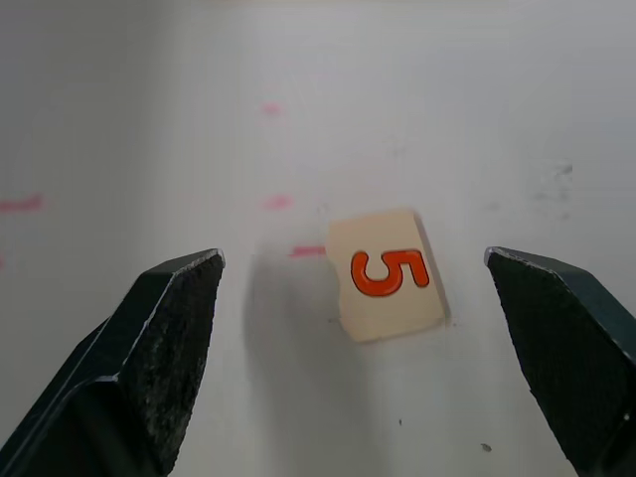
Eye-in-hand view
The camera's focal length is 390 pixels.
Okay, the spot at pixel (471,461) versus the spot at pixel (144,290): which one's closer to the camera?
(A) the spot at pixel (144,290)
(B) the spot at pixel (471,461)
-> A
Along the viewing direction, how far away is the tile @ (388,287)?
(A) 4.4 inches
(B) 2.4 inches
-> A
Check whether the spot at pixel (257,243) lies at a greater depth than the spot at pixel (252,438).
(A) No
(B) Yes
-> B
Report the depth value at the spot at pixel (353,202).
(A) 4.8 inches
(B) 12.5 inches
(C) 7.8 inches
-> A
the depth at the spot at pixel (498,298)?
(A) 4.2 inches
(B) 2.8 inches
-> A
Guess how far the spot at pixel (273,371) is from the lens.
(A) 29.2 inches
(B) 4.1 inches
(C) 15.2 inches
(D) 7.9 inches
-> B
